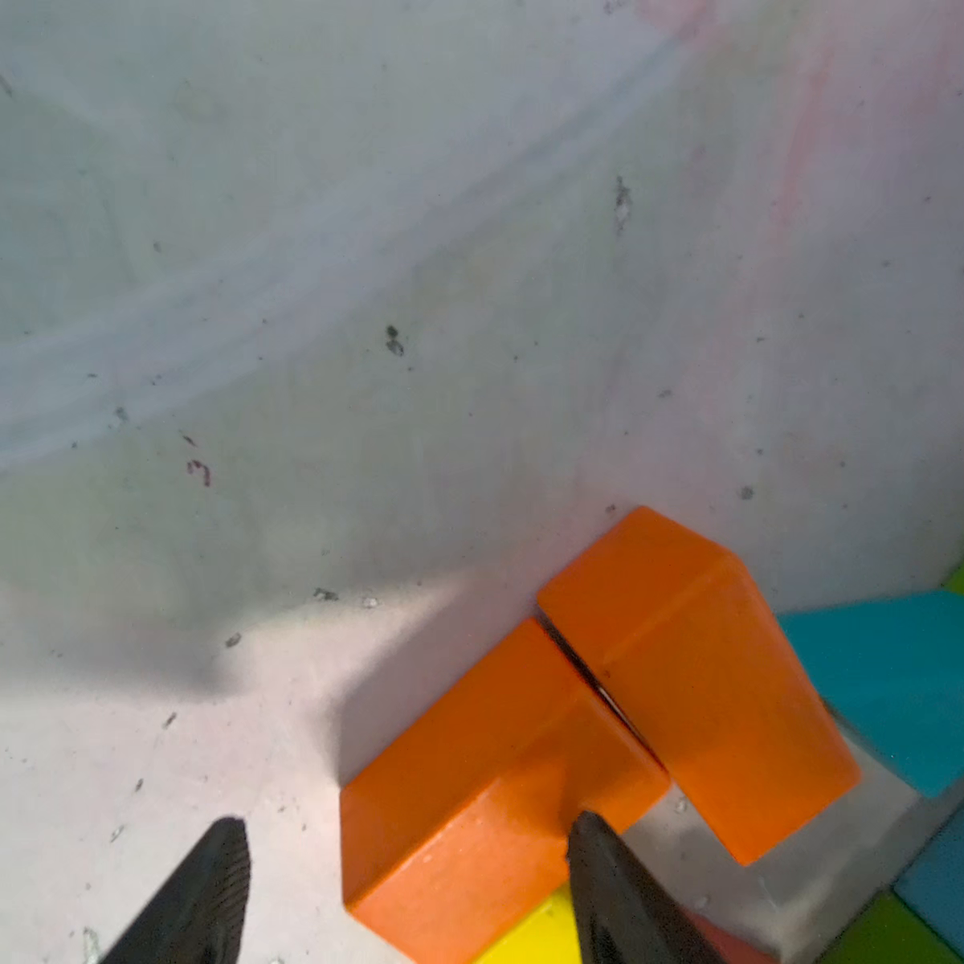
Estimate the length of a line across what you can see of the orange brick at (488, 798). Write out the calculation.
Physical span ~ 6.0 cm
Opposite edges: (354, 915), (602, 701)
Apparent span = sqrt((602 - 354)**2 + (915 - 701)**2) = 328 px
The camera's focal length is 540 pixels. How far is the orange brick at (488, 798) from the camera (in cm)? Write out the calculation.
Depth = focal length * physical span / apparent span = 540 * 6.0 / 328 = 9.9 cm
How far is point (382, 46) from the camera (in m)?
0.086
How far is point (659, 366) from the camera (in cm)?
10.6
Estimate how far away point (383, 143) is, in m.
0.090
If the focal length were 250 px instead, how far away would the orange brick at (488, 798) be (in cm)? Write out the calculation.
Depth = focal length * physical span / apparent span = 250 * 6.0 / 328 = 4.6 cm
